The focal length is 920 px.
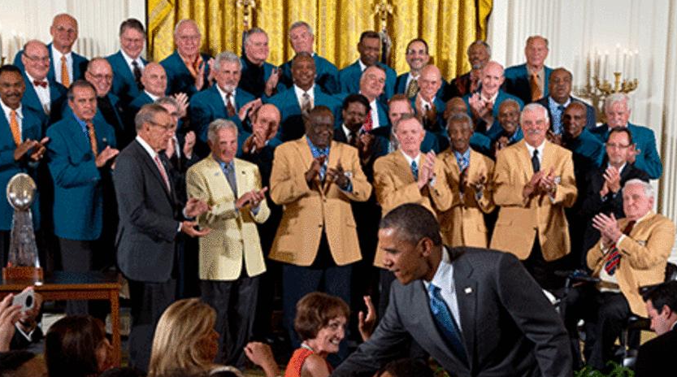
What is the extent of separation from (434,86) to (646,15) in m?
2.55

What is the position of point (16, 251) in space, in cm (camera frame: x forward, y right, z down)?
(554, -193, 38)

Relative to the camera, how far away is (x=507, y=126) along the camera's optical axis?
719 centimetres

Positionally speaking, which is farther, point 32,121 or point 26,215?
point 32,121

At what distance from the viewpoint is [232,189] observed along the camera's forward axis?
6.27 m

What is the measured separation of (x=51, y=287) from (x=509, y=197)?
3.33 meters

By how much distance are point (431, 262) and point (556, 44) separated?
5.75m

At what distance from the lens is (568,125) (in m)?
7.35

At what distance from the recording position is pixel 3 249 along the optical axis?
688cm

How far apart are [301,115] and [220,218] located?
135 centimetres

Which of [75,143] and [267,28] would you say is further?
[267,28]

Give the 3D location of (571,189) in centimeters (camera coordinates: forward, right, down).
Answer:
(683, 174, 1)

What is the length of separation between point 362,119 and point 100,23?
261cm

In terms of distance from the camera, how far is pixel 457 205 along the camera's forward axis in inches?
264

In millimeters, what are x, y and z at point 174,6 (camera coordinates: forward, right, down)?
(8511, -1509, -1678)

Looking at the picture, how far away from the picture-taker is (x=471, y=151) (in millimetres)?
6811

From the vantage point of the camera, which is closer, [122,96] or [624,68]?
[122,96]

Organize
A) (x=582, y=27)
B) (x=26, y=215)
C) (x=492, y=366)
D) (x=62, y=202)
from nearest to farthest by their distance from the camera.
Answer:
1. (x=492, y=366)
2. (x=26, y=215)
3. (x=62, y=202)
4. (x=582, y=27)

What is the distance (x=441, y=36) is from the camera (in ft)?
29.9

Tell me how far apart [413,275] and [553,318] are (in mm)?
530

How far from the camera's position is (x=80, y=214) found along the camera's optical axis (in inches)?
257

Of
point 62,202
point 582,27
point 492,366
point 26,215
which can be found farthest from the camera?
point 582,27

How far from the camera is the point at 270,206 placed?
725 cm
